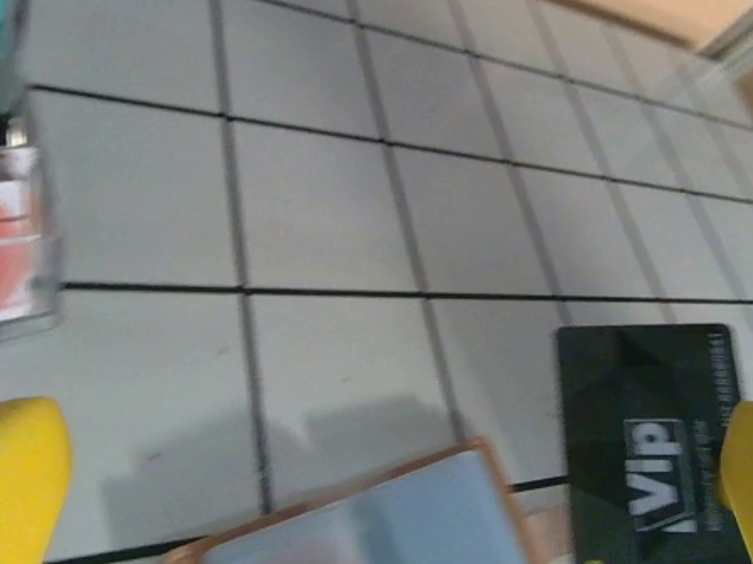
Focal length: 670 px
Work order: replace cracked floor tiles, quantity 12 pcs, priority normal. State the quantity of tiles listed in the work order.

12 pcs.

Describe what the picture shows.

A tilted close view of a pale tiled surface with dark grout lines, a dark card with light lettering at the right, a brown-edged object with a pale blue-grey face at the bottom, a clear and reddish item at the left, and yellow gripper fingers at the edges.

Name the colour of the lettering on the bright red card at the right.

The card is black, not red; its large lettering is white or silver.

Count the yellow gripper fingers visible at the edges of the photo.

Two.

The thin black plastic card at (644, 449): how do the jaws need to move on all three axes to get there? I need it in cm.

right by 7.4 centimeters / down by 8.0 centimeters / forward by 7.0 centimeters

